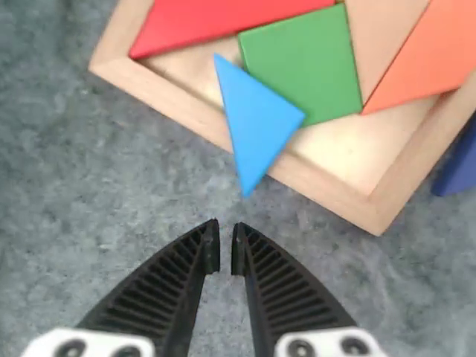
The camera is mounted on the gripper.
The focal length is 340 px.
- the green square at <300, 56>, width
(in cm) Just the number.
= 3.2
